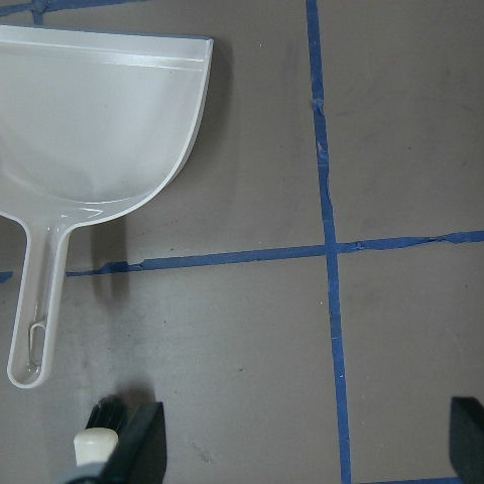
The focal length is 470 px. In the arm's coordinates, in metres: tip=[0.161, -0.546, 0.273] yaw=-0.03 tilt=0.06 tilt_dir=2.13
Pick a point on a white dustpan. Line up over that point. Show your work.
White dustpan: at (71, 125)
Going straight down, the gripper lands at: (293, 286)
Offset right in the picture ≈ -0.199 m
Offset up in the picture ≈ 0.151 m
Picture right, in the arm's axes = (cos(yaw), sin(yaw)) = (cos(-0.03), sin(-0.03)) = (1.000, -0.030)
Picture up, in the arm's axes = (-sin(yaw), cos(yaw)) = (0.030, 1.000)
Move = offset right × picture right + offset up × picture up = -0.199 × (1.000, -0.030) + 0.151 × (0.030, 1.000) = (-0.194, 0.157) m
Goal = tip + move = (0.161, -0.546) + (-0.194, 0.157) = (-0.033, -0.389) m
Distance to move = √((-0.194)² + 0.157²) = 0.250 m
Lined up before the move (within 0.02 m)? 0.250 ≥ 0.02, so no
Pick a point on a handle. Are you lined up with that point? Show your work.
Handle: at (43, 267)
Going straight down, the gripper lands at: (293, 286)
Offset right in the picture ≈ -0.199 m
Offset up in the picture ≈ 0.029 m
Picture right, in the arm's axes = (cos(yaw), sin(yaw)) = (cos(-0.03), sin(-0.03)) = (1.000, -0.030)
Picture up, in the arm's axes = (-sin(yaw), cos(yaw)) = (0.030, 1.000)
Move = offset right × picture right + offset up × picture up = -0.199 × (1.000, -0.030) + 0.029 × (0.030, 1.000) = (-0.198, 0.035) m
Goal = tip + move = (0.161, -0.546) + (-0.198, 0.035) = (-0.037, -0.511) m
Distance to move = √((-0.198)² + 0.035²) = 0.201 m
Lined up (within 0.02 m)? 0.201 ≥ 0.02, so no
